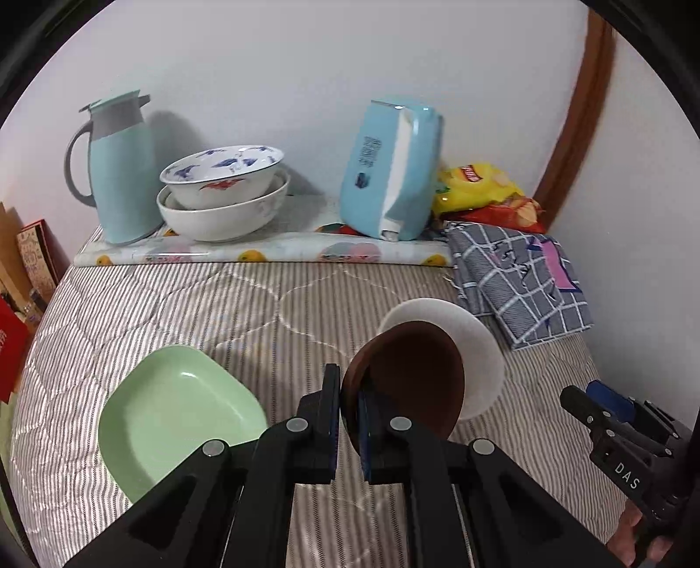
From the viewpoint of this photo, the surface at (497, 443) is 0.220 meters away.
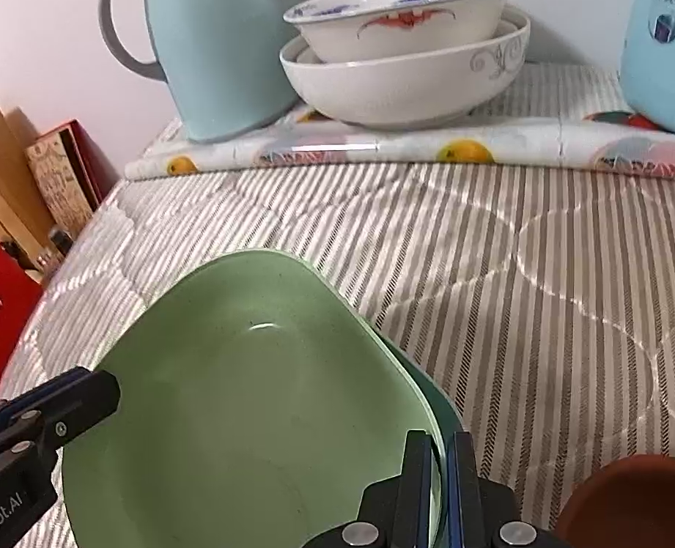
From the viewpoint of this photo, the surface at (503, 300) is 0.217 meters away.
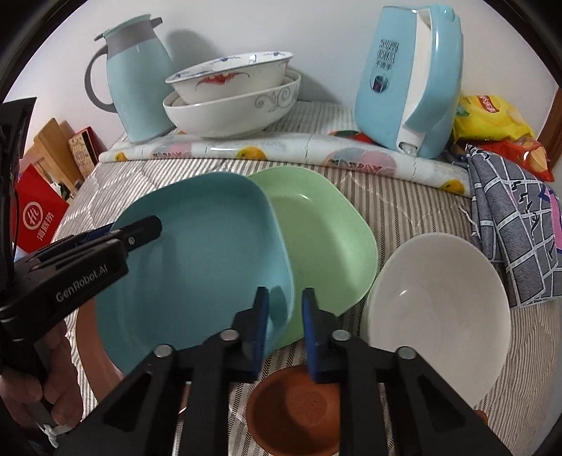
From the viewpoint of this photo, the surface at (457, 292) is 0.137 meters away.
